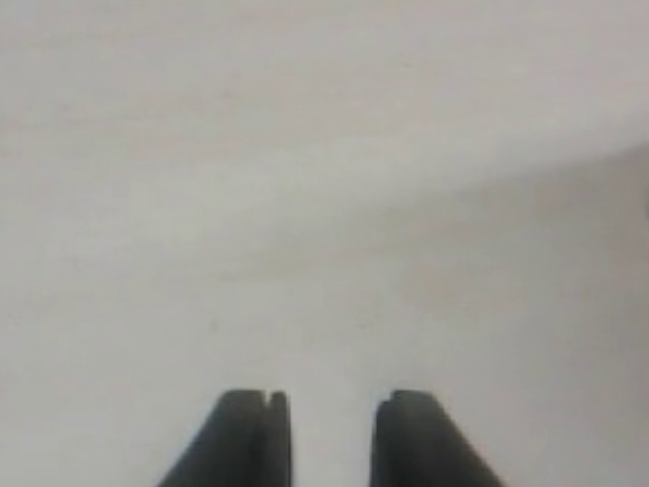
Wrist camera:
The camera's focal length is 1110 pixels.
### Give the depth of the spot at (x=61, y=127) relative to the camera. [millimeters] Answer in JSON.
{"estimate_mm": 295}

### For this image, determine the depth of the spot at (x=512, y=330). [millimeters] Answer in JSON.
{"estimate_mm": 272}

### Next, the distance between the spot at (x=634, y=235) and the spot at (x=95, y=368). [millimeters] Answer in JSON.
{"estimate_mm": 140}

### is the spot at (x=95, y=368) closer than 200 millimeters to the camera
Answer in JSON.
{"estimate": false}

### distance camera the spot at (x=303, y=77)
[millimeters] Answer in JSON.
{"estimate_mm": 309}

